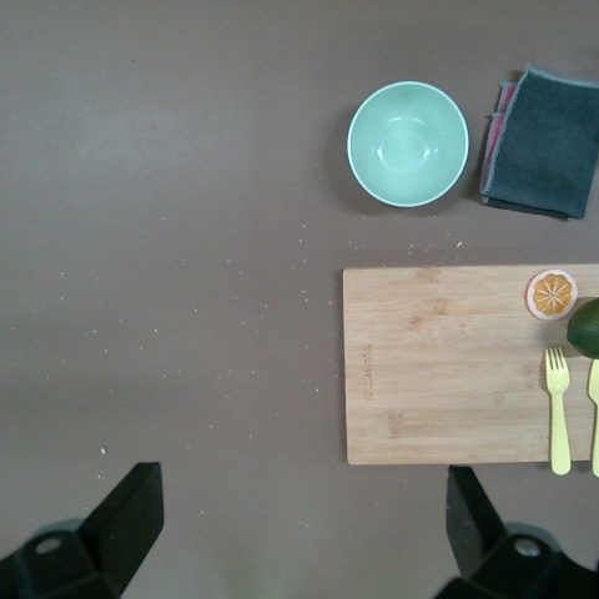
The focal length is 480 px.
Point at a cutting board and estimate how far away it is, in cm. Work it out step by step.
Position in the image: (444, 343)
Opposite edges: (489, 267), (493, 462)
Apparent size = √((493 - 489)² + (462 - 267)²) = 195 px
Real size ≈ 23.6 cm
Depth = focal length × real size / apparent size = 480 × 23.6 / 195 = 58.1 cm
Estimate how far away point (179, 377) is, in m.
0.58
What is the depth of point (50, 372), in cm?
58.7
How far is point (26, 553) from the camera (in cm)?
10.3
